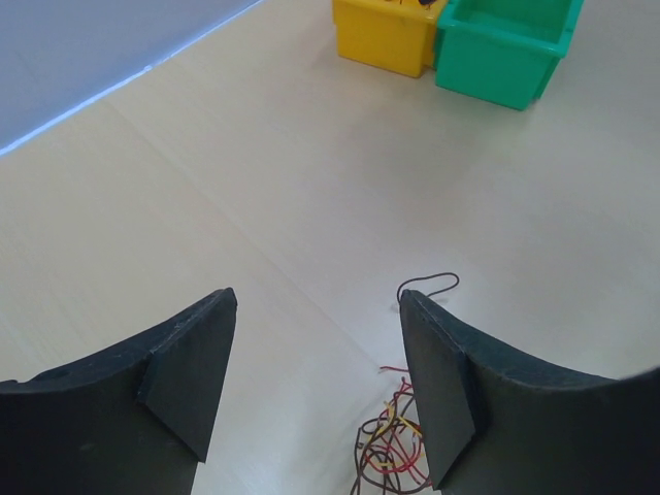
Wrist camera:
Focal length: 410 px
Would the hand remain short of the small green bin located at (500,48) following a 40 cm forward move along its axis?
Options: Yes | No
Answer: No
am i left of the small green bin located at (500,48)
Options: No | Yes
Answer: Yes
left or right of the gripper, the yellow bin located at (388,35)?
Options: left | right
Answer: right
Quick check: fingertips to the yellow bin located at (388,35), along the approach axis, how far?
Options: 17.0 cm | 36.6 cm | 7.9 cm | 79.0 cm
Answer: 36.6 cm
